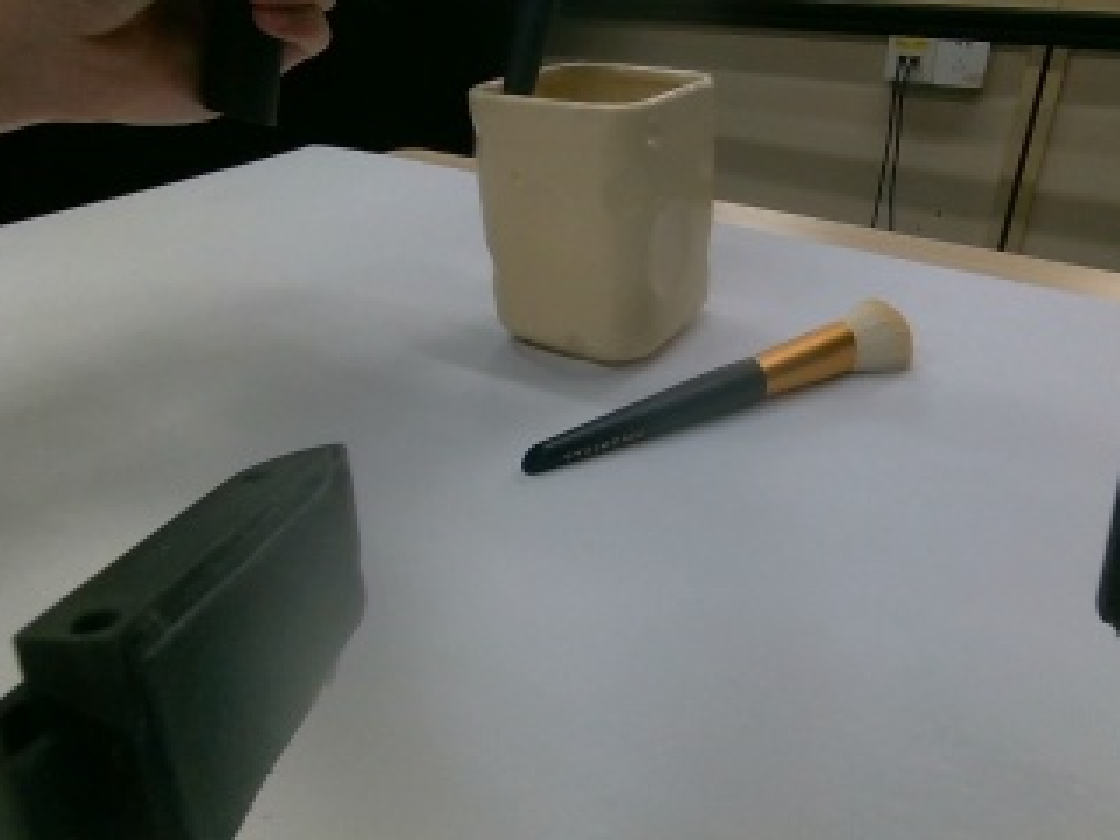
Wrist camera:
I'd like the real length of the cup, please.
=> End to end, the cup spans about 136 millimetres.
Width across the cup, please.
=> The width across the cup works out to 97 millimetres.
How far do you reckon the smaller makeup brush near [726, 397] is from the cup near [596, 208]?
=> Going straight from the smaller makeup brush to the cup covers 87 millimetres.
